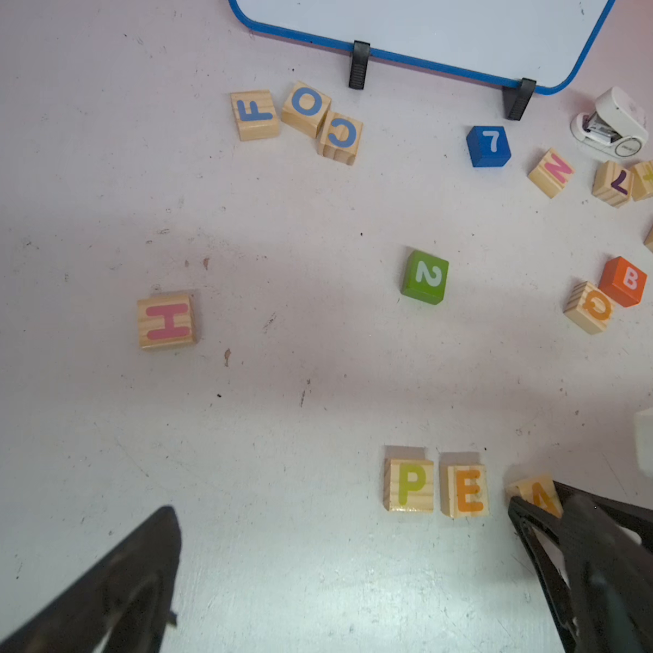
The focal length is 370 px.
To have a horizontal scan of the image reach the block at (163, 311) before the green painted cube at (427, 268), should it begin at the left or right edge? Answer: left
After a 180-degree roll of the camera about its lens axis, is the block at (163, 311) pictured to the left or right of the green painted cube at (427, 268)? Answer: right
